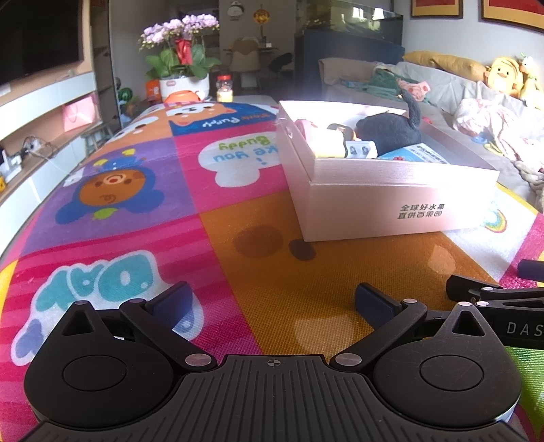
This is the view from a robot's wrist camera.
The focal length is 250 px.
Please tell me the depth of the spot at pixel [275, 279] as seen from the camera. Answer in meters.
0.162 meters.

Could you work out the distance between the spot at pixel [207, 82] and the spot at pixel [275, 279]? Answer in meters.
approx 1.189 meters

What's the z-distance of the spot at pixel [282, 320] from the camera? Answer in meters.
Roughly 0.138 meters from the viewpoint.

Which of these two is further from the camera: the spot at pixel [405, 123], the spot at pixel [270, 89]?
I'd go with the spot at pixel [270, 89].

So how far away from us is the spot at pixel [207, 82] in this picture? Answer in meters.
It's 1.059 meters away.

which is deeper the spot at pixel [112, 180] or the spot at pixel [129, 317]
The spot at pixel [112, 180], I'd say.

